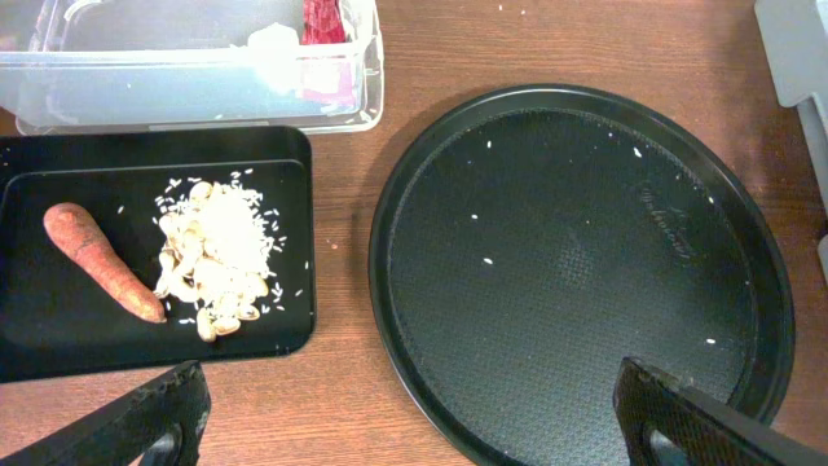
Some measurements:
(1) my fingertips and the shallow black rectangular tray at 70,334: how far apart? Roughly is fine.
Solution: 0.34 meters
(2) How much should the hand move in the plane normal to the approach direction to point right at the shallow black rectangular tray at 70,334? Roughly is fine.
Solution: left 0.26 meters, then down 0.14 meters
